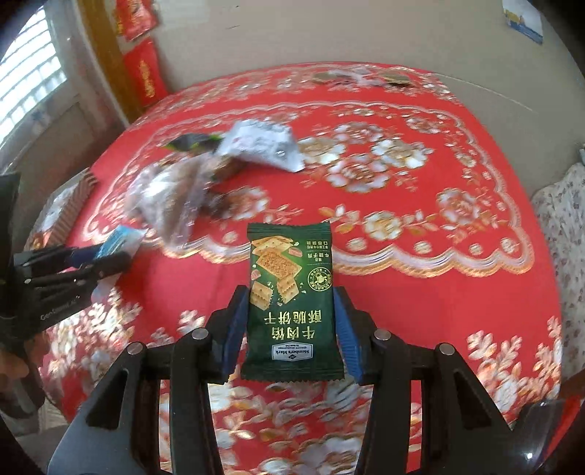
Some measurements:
Weighing point (337, 254) against point (367, 378) for camera distance, the nearer is point (367, 378).
Weighing point (297, 341) against point (270, 132) for camera distance, the nearer is point (297, 341).
Weighing point (429, 120) against point (415, 216) for camera distance, the nearer is point (415, 216).
